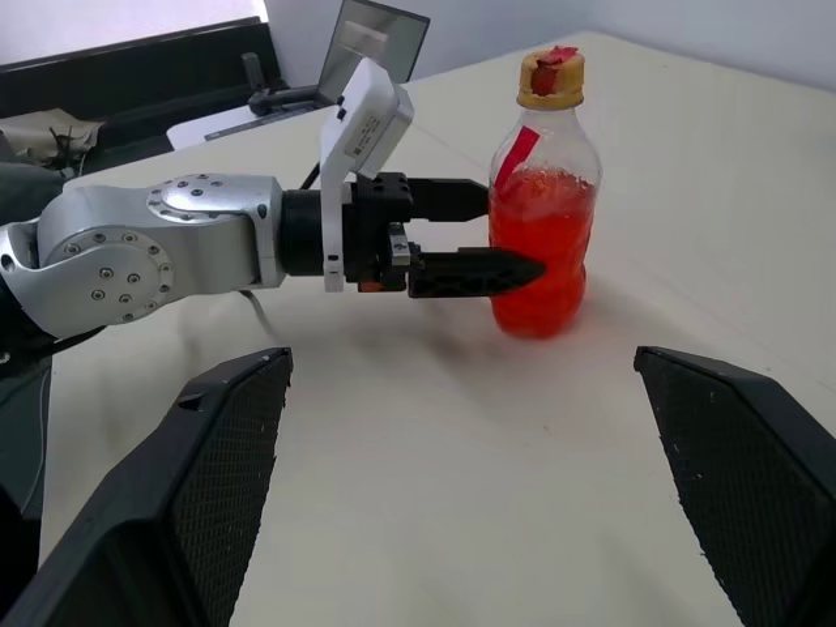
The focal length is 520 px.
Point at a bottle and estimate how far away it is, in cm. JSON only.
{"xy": [546, 166], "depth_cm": 26.2}
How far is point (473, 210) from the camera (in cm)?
33.1
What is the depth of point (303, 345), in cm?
35.6
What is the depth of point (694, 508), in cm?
8.3
